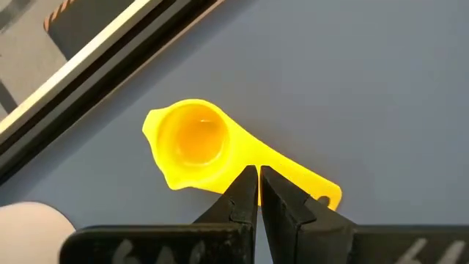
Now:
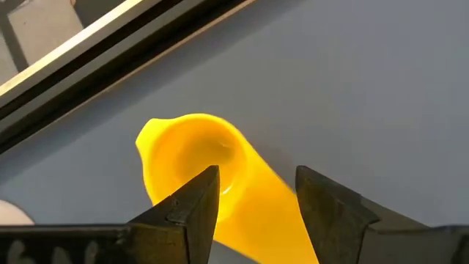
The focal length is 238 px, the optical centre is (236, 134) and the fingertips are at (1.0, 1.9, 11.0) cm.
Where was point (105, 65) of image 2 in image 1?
[98, 82]
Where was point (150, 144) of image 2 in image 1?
[154, 130]
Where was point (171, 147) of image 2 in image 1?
[171, 128]
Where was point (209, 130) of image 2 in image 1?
[196, 110]
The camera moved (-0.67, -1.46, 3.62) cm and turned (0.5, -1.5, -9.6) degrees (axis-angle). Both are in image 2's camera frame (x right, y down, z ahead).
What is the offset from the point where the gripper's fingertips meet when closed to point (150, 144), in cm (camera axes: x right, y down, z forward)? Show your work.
Same point in image 1: (154, 130)
Lens distortion: small
Without the rotation = (154, 130) rotated by (-0.5, 1.5, 9.6) degrees = (163, 119)
Parallax in y = 119 − 144 = -25 px
Pixels from centre = 119 − 134 = -15 px
Depth = (focal length × move down − pixels from centre × move ahead) ÷ parallax = (238 × (-1.46) − (-15) × 3.62) ÷ (-25) = (-347.48 − (-54.3)) ÷ (-25) = -293.18 ÷ (-25) = 11.7 cm
Right of the camera = (x − centre x) × depth ÷ focal length = (150 − 236) × 11.7 ÷ 238 = -4.2 cm
Down from the camera = (y − centre y) × depth ÷ focal length = (144 − 134) × 11.7 ÷ 238 = 0.5 cm
From the fingertips = (right, down, depth) − fingertips = (-4.2, 0.5, 11.7) − (1.0, 1.9, 11.0) = (-5.2, -1.4, 0.7) cm
Would closing now pinch that exact spot? no
